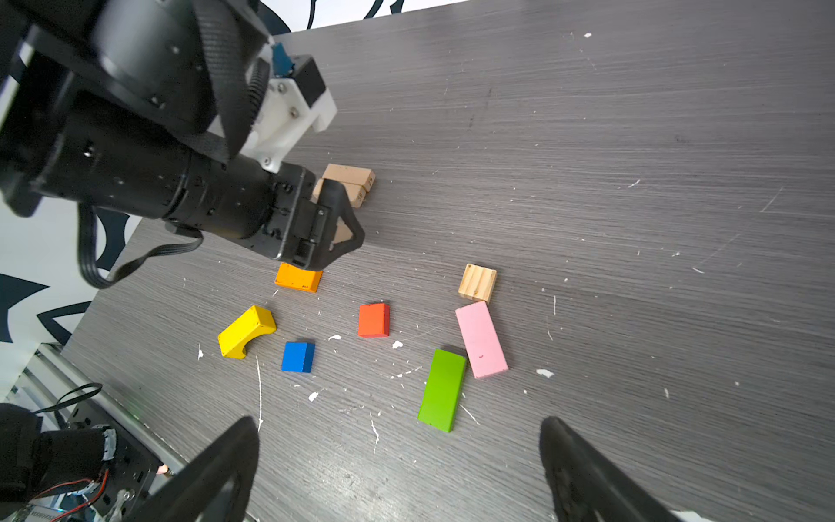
[request] Which of the green block at x=442, y=389 or the tan cube at x=477, y=282 sits with a smaller gap to the image's lower border? Answer in JSON.
[reply] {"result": "the green block"}
[request] Which is safer from a crop that removes the bottom part of the photo, the green block at x=442, y=389 or the tan cube at x=477, y=282? Answer in JSON.
[reply] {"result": "the tan cube"}
